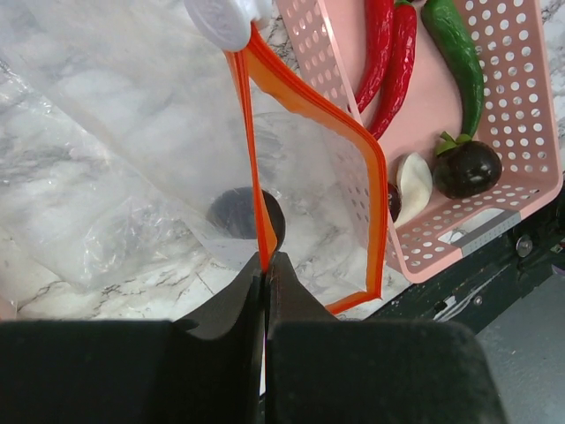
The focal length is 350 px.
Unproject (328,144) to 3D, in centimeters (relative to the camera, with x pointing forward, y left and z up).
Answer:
(34.0, -4.2, 7.1)

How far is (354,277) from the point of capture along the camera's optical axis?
37.8 centimetres

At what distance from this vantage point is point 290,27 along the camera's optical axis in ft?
0.991

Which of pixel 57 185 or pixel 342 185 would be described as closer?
pixel 57 185

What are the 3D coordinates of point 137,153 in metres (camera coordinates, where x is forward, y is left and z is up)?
(0.285, 0.123, 0.052)

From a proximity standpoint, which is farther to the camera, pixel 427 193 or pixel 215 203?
pixel 427 193

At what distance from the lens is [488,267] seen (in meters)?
0.447

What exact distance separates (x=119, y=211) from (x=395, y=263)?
240 millimetres

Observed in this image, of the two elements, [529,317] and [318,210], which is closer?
[318,210]

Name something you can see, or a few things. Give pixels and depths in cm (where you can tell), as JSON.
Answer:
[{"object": "clear zip-top bag", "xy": [132, 132]}, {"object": "green pepper", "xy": [463, 53], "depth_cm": 34.8}]

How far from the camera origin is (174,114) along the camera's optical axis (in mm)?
290

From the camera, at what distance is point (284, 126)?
1.062 feet

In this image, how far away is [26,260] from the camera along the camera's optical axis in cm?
26.9

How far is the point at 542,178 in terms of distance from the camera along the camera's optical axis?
362 millimetres

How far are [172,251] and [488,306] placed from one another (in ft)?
1.339

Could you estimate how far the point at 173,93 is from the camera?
287mm

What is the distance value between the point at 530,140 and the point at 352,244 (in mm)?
216

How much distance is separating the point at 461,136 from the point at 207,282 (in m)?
0.298
